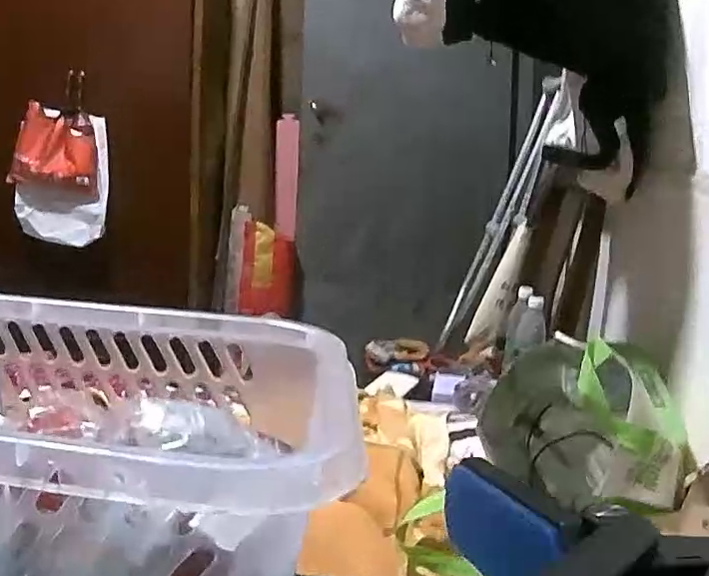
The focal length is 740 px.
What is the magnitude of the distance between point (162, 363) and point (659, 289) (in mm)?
1018

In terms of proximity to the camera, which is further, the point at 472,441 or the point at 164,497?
the point at 472,441

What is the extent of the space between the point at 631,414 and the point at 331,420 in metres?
0.509

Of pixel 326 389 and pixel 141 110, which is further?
pixel 141 110

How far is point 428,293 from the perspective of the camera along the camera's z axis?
267.8 centimetres

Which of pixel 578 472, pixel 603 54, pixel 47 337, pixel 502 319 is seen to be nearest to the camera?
pixel 47 337

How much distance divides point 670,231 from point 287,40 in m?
1.809

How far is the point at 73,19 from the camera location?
7.243 ft

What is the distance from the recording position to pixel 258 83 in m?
2.580

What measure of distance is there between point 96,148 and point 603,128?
1.630 meters

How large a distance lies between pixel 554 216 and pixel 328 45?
1195 mm

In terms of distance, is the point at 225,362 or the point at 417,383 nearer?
the point at 225,362

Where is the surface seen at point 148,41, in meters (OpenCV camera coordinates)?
(-0.636, -0.790, 2.221)

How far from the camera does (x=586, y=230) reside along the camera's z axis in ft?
4.847

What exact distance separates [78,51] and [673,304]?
195.0 cm

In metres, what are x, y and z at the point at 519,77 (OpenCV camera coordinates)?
(0.611, -0.746, 2.575)

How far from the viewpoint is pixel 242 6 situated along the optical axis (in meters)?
2.540

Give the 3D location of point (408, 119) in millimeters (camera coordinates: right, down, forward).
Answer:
(200, -587, 2579)

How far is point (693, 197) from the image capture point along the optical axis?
3.520 feet

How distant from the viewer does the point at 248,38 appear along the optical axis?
255.4 cm

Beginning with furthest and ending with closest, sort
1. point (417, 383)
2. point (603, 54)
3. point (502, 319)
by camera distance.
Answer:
point (502, 319) → point (417, 383) → point (603, 54)

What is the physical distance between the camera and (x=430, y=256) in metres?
2.662

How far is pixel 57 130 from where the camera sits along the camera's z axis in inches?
87.94
